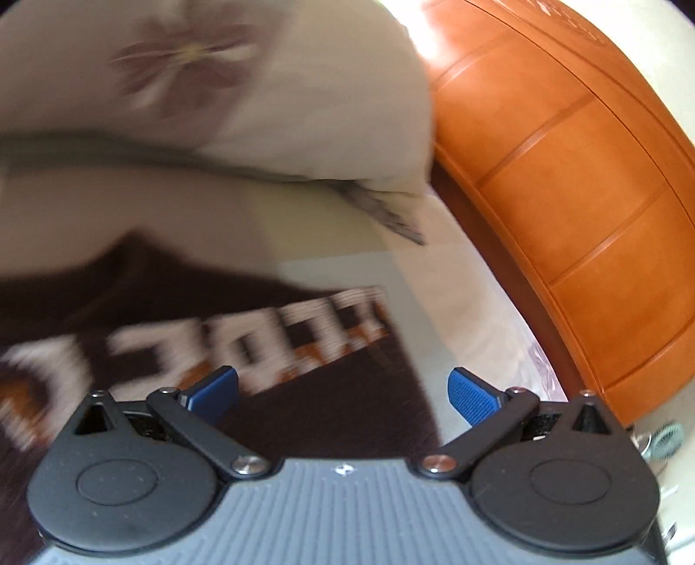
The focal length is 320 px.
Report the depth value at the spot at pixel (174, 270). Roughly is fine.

18 cm

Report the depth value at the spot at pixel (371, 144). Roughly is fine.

36 cm

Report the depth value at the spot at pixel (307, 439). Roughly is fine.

17 cm

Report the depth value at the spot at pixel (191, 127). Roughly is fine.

23 cm

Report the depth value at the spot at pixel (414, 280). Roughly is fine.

41 cm

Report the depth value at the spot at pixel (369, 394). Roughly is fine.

22 cm

